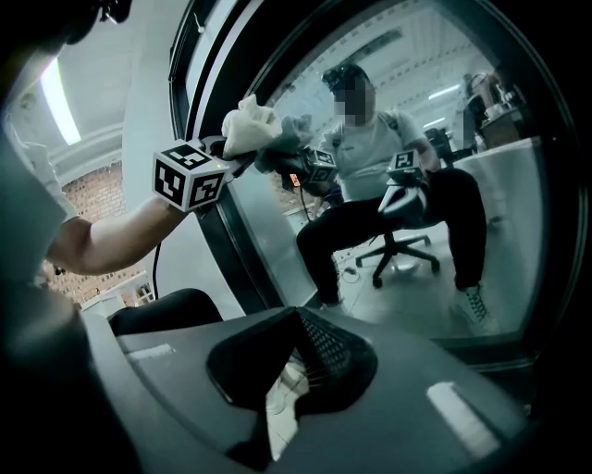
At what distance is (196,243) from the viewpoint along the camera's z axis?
0.511 metres

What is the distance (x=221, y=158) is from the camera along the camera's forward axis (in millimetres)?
220

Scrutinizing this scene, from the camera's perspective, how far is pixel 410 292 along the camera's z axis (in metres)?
0.584

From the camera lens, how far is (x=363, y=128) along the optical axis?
519mm

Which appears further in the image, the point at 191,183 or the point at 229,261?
the point at 229,261

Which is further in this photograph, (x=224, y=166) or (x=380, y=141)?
(x=380, y=141)

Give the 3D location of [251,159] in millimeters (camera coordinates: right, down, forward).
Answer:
(-90, -153, 250)

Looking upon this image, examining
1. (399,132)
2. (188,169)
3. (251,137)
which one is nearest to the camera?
(188,169)

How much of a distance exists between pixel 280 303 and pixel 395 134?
98.1cm

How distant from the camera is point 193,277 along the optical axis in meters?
0.481

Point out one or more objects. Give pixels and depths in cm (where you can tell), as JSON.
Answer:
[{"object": "seated person", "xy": [379, 149]}, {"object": "cloth", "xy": [245, 127], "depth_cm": 17.1}]

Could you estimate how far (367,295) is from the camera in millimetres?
719

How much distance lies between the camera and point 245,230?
0.638 metres

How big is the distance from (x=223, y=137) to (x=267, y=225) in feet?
1.682

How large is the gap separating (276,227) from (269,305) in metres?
0.405

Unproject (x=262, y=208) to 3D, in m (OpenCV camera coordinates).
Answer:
(-0.177, -0.145, 0.708)

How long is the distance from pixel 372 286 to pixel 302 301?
44.1 centimetres

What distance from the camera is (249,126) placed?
17.2 centimetres
